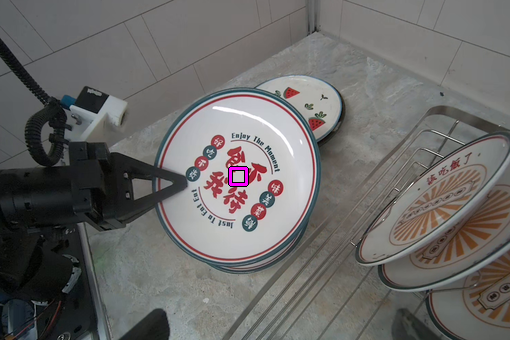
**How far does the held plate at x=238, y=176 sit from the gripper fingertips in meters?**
0.206 meters

